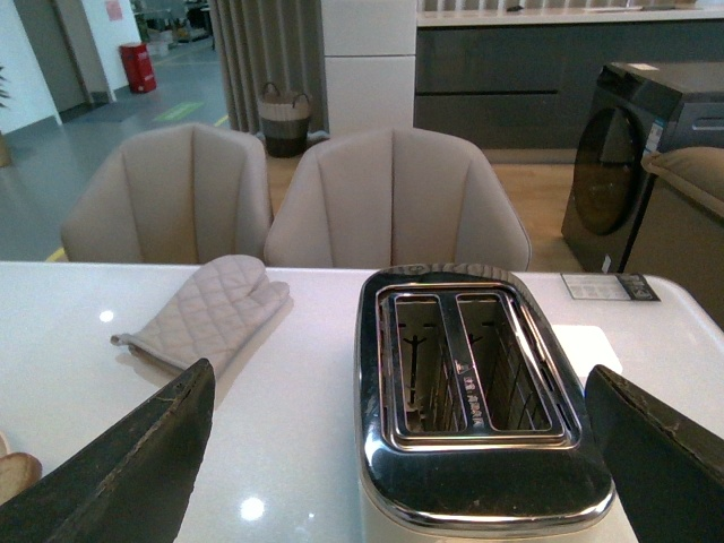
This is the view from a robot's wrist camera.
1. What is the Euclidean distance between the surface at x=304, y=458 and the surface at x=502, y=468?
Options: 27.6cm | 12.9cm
27.6cm
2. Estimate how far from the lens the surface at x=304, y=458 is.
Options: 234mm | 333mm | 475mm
475mm
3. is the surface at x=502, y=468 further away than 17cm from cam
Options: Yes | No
Yes
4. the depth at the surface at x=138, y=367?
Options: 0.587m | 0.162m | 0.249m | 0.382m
0.587m
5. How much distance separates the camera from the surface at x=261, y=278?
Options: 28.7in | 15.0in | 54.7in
28.7in
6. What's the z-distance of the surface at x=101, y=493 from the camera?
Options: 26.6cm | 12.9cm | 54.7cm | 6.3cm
6.3cm
